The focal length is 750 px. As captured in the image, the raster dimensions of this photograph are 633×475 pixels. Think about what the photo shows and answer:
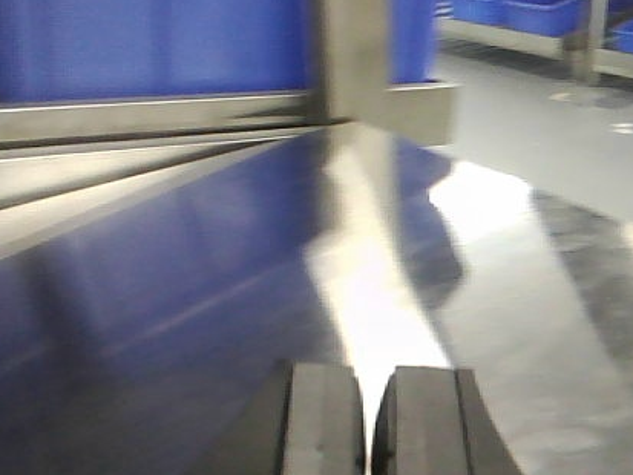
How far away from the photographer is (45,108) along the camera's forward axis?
2.023 feet

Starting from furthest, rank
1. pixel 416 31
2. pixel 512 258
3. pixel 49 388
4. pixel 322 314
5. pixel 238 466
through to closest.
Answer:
pixel 416 31 → pixel 512 258 → pixel 322 314 → pixel 49 388 → pixel 238 466

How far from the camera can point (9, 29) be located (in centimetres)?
61.5

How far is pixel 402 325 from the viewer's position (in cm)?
38.3

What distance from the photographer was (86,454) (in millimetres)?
300

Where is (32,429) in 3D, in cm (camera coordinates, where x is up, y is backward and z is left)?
(-7.9, -31.7, 11.5)

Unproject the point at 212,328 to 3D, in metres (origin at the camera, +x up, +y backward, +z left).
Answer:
(-0.046, -0.389, 0.052)

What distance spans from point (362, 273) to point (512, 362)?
4.81 inches

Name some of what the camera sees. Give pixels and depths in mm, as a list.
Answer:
- steel tabletop (566, 301): 396 mm

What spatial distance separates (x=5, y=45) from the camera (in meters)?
0.620

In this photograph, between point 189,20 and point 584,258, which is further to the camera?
point 189,20

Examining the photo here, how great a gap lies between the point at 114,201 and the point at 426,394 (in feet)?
1.671

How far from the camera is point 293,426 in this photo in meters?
0.095

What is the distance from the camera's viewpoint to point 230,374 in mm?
347

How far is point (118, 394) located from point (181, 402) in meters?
0.029

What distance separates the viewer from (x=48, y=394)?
33.7 cm

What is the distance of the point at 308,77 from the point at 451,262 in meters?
0.344

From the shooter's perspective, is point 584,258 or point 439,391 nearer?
point 439,391
